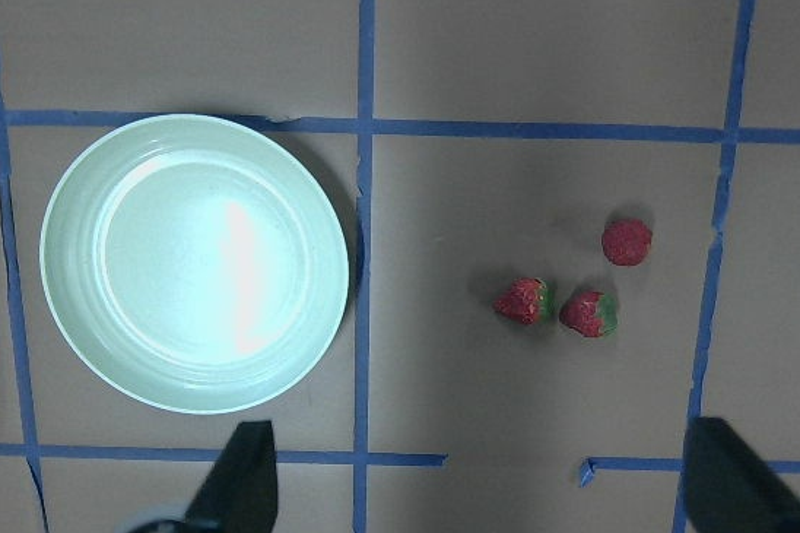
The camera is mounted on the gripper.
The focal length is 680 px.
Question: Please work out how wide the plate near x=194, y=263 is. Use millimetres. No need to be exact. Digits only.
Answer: 195

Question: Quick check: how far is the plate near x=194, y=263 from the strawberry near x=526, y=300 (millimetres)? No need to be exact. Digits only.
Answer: 219

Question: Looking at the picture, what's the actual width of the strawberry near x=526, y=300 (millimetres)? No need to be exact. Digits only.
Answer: 31

